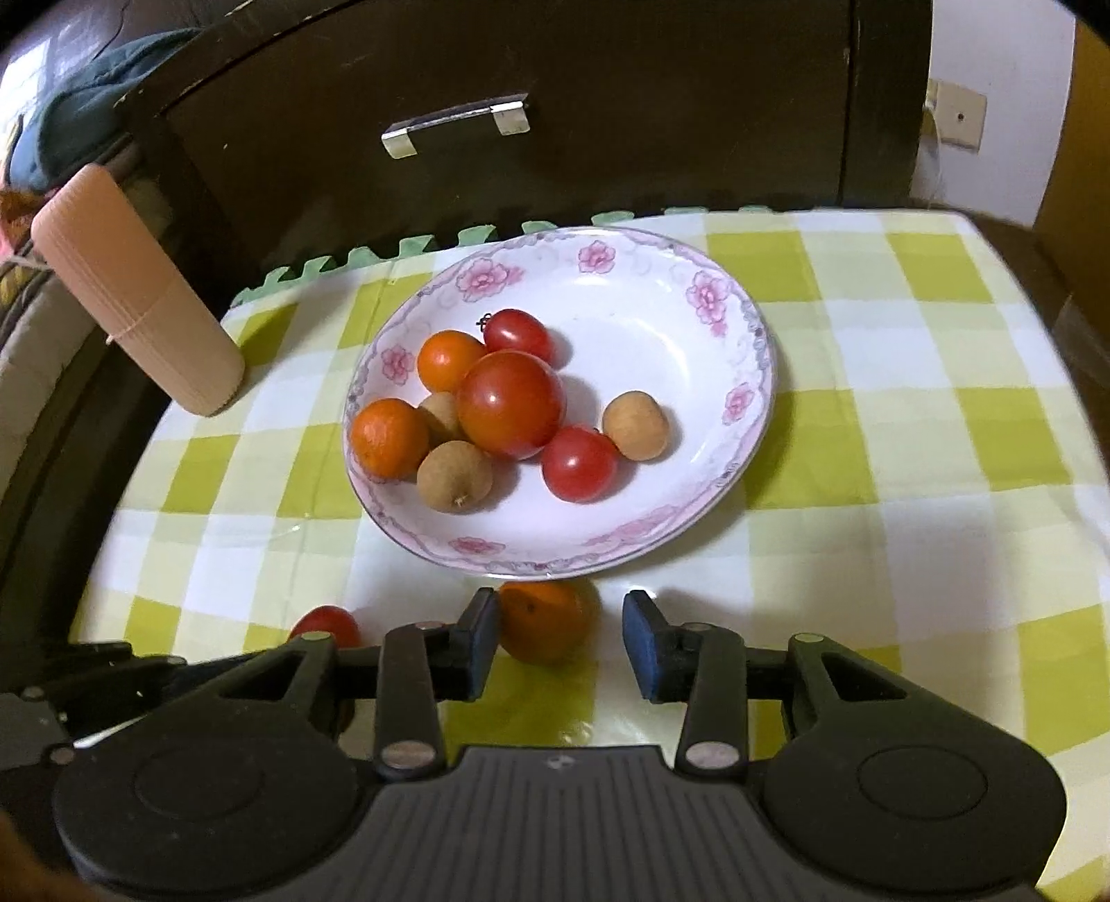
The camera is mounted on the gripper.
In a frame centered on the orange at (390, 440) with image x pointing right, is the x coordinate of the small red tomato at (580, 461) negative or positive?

positive

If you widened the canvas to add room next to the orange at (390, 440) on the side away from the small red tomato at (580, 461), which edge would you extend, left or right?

left

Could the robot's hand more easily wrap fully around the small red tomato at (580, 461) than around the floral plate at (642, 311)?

yes

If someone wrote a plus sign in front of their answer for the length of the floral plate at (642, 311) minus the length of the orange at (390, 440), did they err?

no

